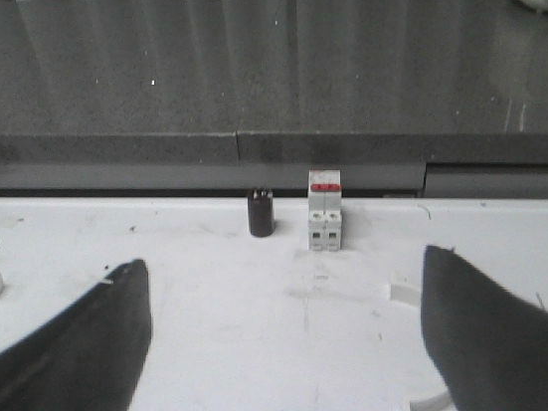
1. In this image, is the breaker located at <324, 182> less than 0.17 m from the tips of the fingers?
no
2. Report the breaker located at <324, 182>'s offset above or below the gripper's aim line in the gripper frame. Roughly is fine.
The gripper should go 0.14 m down.
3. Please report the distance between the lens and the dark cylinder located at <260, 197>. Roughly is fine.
Roughly 0.54 m.
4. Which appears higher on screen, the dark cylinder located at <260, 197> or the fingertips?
The dark cylinder located at <260, 197> is higher in the photo.
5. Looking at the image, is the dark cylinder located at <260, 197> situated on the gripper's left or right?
I'd say left.
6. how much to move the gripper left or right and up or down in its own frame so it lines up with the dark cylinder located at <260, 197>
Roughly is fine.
Shift 0.03 m left and 0.16 m down.
